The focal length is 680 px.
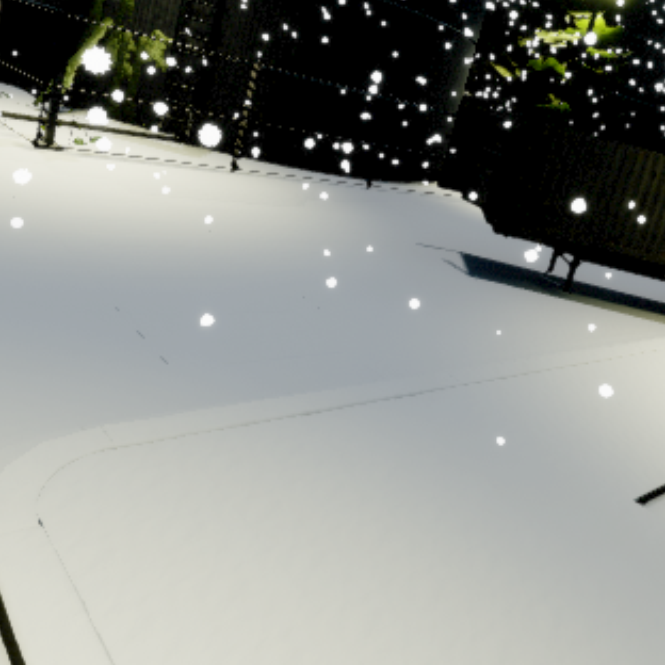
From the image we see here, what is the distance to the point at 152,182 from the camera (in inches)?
631

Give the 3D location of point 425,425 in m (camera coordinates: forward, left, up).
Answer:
(7.61, -1.06, -0.97)

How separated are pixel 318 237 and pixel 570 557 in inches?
408

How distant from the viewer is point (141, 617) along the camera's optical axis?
468 cm

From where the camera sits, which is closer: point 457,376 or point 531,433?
point 531,433

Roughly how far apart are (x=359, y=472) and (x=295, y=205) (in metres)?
12.1

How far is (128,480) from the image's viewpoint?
5.83 metres

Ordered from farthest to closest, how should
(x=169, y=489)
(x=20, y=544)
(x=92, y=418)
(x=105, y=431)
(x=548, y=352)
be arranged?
(x=548, y=352) → (x=92, y=418) → (x=105, y=431) → (x=169, y=489) → (x=20, y=544)

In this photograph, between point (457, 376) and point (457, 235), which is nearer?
point (457, 376)

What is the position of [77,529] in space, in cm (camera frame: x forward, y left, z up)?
(526, 165, -126)

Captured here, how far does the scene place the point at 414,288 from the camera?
1321 centimetres

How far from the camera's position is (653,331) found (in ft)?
46.8

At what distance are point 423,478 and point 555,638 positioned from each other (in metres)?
1.91

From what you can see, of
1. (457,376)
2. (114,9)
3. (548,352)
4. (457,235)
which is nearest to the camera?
(457,376)

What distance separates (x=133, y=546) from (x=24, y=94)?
68.8 ft

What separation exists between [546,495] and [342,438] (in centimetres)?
208

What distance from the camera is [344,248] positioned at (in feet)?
48.7

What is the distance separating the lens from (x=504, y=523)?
6228 millimetres

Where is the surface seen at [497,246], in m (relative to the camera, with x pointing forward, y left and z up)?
(18.98, -4.80, 2.48)

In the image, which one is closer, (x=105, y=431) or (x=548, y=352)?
(x=105, y=431)

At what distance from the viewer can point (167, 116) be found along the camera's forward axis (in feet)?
69.4

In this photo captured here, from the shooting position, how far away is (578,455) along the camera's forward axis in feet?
25.2

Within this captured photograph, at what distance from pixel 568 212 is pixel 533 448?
843 cm
